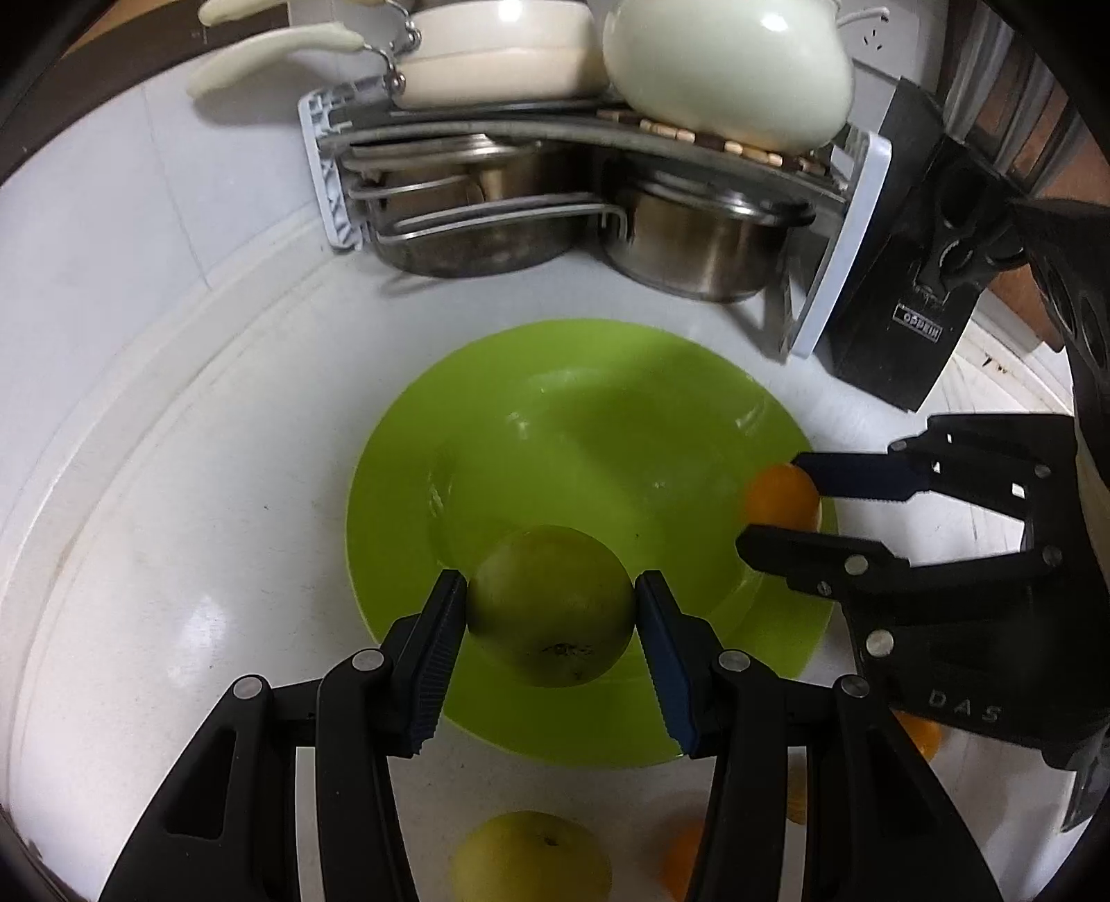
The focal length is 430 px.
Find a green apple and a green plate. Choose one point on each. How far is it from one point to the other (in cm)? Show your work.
Green apple: at (551, 608), depth ≈ 10.0 cm
Green plate: at (555, 388), depth ≈ 22.4 cm
Offset across the image ≈ 7.7 cm
Depth offset = 22.4 − 10.0 = 12.4 cm
Total distance = √(offset across the image² + depth offset²) = √(7.7² + 12.4²) = 14.6 cm
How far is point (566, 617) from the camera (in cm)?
10.0
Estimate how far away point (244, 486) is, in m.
0.20
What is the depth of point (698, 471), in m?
0.20
